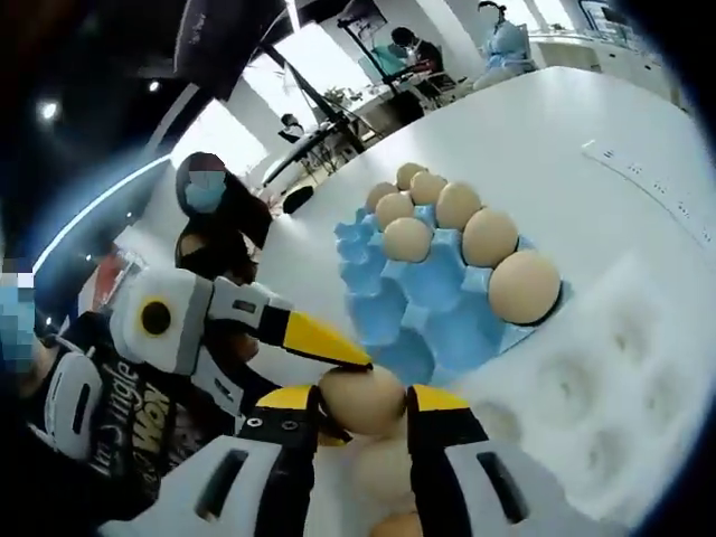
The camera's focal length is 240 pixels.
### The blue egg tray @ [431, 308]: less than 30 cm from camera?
Yes.

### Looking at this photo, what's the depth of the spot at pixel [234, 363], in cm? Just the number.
14.5

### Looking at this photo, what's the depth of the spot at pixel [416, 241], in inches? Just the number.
7.0

